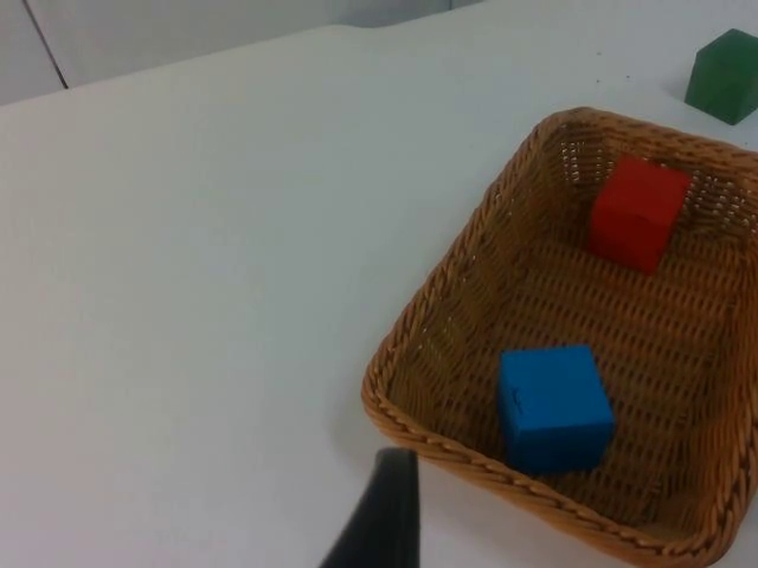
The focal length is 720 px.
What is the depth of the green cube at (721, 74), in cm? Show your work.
Real size ≈ 6.7 cm
Edges: (721, 36), (721, 120)
Apparent size = 120 - 36 = 84 px
Depth = focal length * real size / apparent size = 720 * 6.7 / 84 = 57.4 cm
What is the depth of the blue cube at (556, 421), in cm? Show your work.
Real size ≈ 6.8 cm
Edges: (550, 349), (561, 471)
Apparent size = sqrt((561 - 550)^2 + (471 - 349)^2) = 122 px
Depth = focal length * real size / apparent size = 720 * 6.8 / 122 = 40.1 cm
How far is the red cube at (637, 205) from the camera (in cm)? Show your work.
Real size ≈ 6.8 cm
Edges: (616, 262), (653, 165)
Apparent size = sqrt((653 - 616)^2 + (262 - 165)^2) = 104 px
Depth = focal length * real size / apparent size = 720 * 6.8 / 104 = 47.1 cm
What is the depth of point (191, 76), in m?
0.708
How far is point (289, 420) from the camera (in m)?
0.453
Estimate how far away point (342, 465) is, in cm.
43.1
